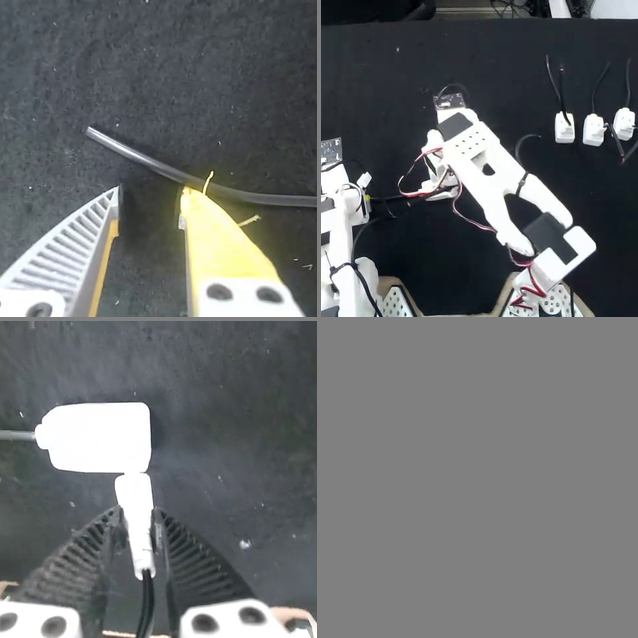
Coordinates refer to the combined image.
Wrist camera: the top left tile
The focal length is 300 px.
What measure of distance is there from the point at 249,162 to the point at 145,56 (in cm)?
5.8

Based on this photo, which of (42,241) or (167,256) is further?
(167,256)

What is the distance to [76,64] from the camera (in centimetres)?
11.2

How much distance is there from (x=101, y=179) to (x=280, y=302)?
7.4 cm

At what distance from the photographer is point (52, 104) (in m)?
0.114

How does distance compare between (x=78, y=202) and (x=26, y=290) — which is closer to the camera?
(x=26, y=290)

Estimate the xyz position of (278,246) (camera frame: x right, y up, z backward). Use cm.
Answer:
(4.9, -3.6, -12.6)

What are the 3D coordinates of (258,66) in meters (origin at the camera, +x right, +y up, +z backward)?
(0.037, 0.034, -0.114)

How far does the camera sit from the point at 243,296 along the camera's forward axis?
0.070 m

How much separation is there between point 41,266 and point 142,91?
69mm

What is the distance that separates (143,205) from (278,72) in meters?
0.073

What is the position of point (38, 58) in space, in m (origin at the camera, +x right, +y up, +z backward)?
(-0.045, 0.037, -0.112)

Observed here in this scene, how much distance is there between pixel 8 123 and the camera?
0.116 m

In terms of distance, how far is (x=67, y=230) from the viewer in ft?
0.314

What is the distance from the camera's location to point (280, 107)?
0.116 meters

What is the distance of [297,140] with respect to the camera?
0.389 ft

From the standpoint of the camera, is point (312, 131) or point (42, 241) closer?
point (42, 241)

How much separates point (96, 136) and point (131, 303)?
2.82 inches

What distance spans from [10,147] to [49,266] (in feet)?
0.184

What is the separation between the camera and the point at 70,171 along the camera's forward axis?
0.118 metres

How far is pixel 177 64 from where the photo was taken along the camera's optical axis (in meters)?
0.113
